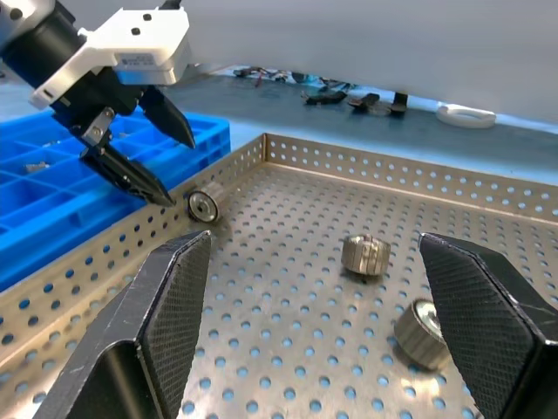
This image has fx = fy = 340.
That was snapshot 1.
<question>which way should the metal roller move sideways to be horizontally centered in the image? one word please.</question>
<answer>Left.</answer>
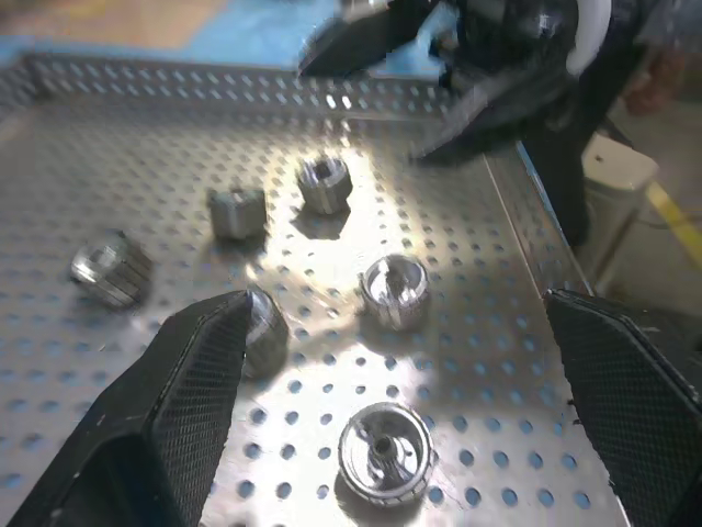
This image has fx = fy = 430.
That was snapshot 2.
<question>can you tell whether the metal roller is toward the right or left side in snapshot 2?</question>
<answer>Left.</answer>
